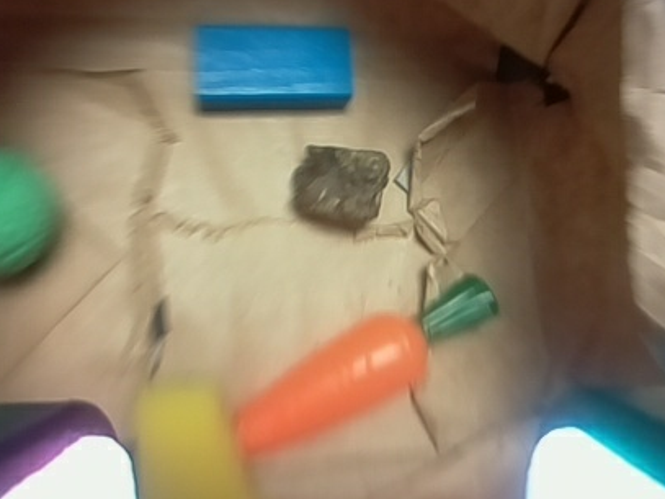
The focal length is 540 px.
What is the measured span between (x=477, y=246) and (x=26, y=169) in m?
0.172

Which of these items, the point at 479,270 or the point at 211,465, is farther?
the point at 479,270

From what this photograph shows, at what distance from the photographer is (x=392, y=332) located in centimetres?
19.9

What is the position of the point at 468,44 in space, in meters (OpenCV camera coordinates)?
(0.060, -0.090, 0.237)

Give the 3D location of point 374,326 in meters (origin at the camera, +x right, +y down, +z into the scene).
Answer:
(0.016, 0.028, 0.201)

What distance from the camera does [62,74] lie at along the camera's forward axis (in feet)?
0.644

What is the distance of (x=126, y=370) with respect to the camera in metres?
0.188

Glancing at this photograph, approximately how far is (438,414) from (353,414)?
0.122 feet

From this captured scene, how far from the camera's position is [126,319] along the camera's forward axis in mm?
191

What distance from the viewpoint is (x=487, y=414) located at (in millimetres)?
216

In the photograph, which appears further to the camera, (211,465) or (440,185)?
(440,185)

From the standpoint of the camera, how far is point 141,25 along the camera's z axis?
20.1 centimetres

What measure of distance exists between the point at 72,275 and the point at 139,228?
0.029 meters

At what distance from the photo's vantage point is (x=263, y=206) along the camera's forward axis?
0.209 metres

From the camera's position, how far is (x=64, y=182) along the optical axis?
0.192 metres

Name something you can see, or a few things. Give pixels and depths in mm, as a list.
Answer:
- yellow sponge (200, 470): 174 mm
- rock (340, 184): 203 mm
- orange carrot (335, 382): 192 mm
